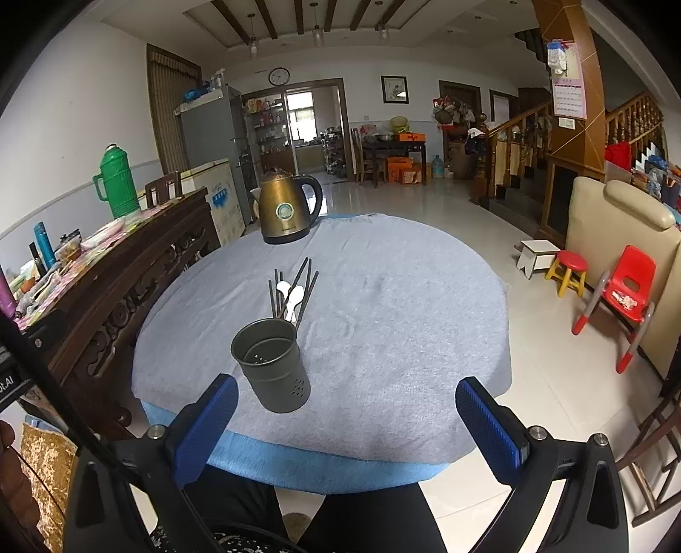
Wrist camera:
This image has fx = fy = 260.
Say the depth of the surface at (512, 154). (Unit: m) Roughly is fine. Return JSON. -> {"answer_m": 2.39}
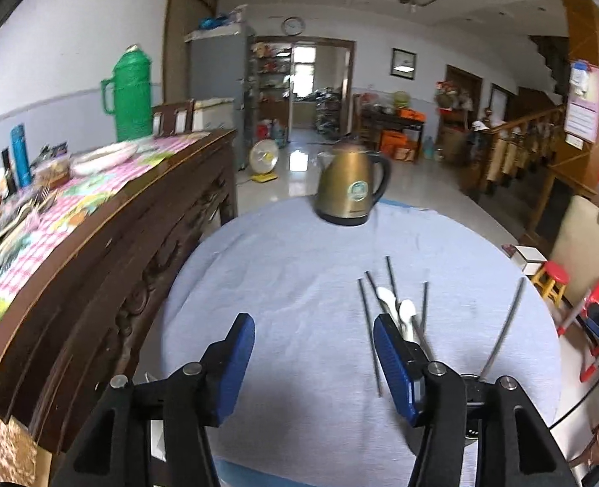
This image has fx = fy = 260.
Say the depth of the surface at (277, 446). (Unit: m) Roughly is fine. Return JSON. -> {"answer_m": 0.23}
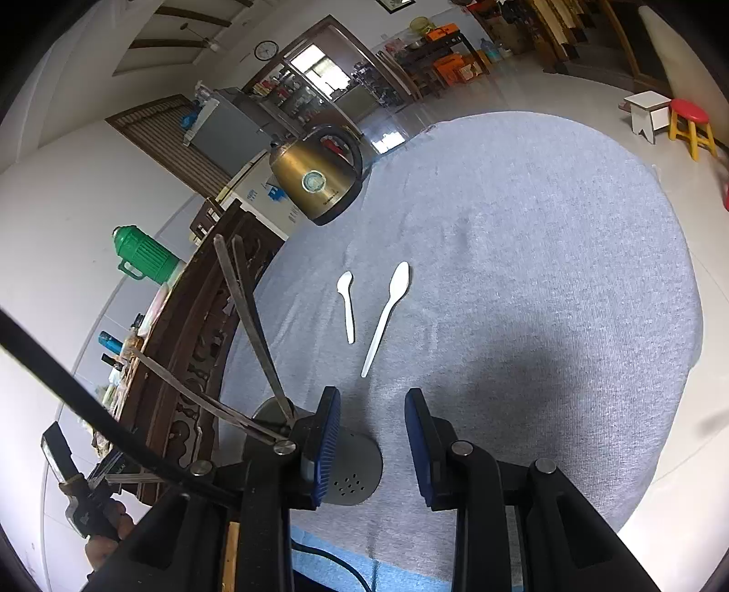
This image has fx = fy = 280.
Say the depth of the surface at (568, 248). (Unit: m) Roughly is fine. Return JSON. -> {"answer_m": 0.21}
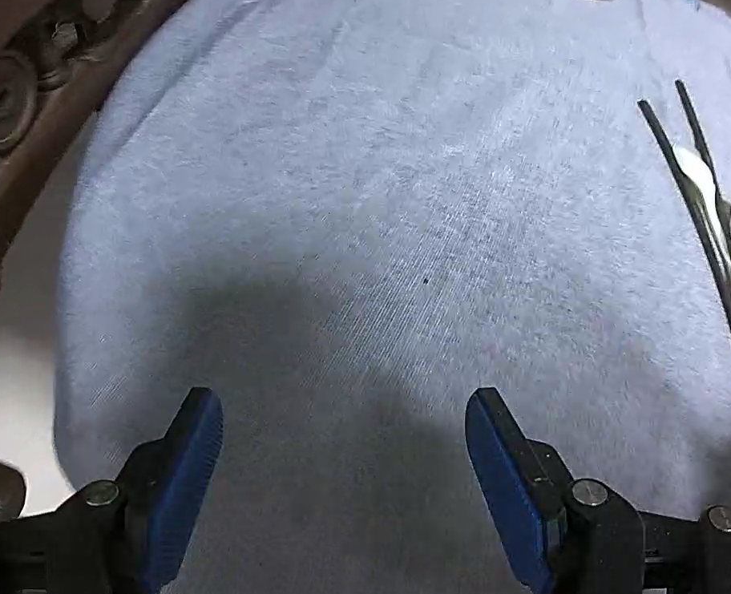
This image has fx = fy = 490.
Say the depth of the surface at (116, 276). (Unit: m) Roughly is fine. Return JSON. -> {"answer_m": 0.21}
